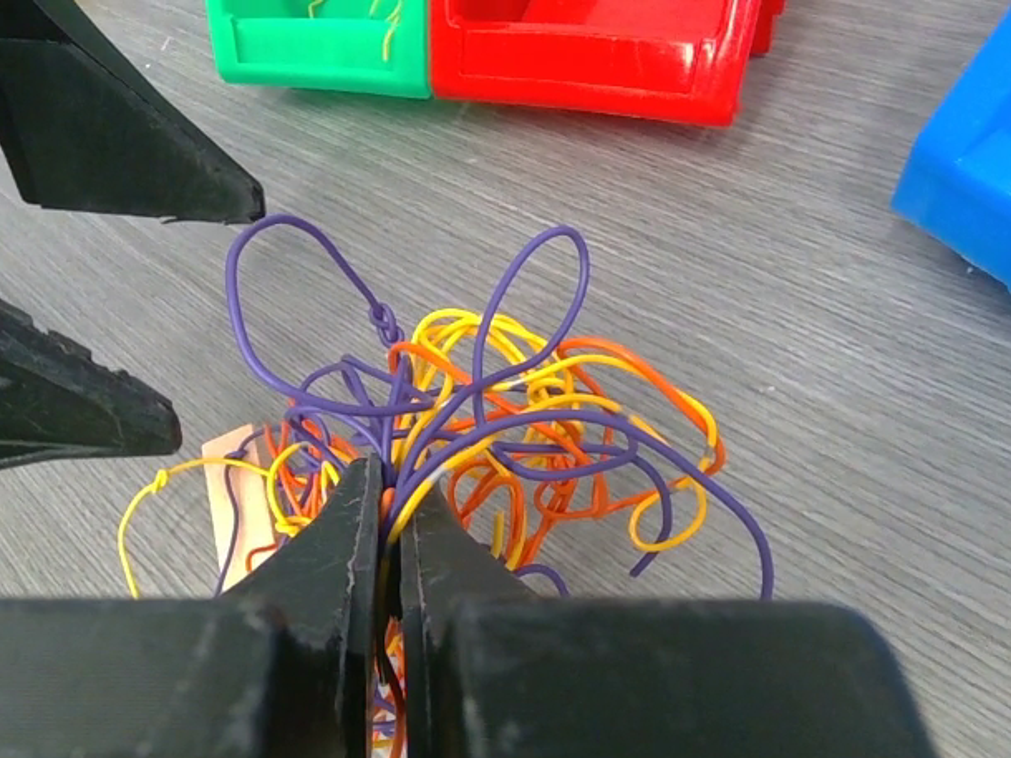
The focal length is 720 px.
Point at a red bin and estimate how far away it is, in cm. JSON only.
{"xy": [609, 57], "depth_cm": 25.5}
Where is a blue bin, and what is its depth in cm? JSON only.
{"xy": [998, 191], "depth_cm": 18.0}
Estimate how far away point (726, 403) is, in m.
0.237
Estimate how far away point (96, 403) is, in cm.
14.7
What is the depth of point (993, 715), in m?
0.185
